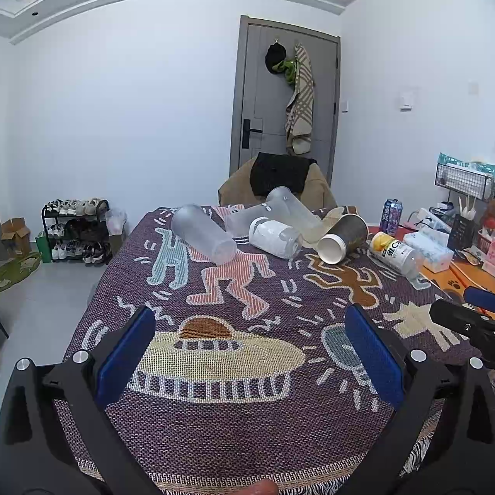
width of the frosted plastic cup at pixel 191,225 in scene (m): 0.07
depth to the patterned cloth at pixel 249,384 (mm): 225
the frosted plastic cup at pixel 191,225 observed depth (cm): 48
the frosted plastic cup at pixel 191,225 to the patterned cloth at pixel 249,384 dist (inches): 13
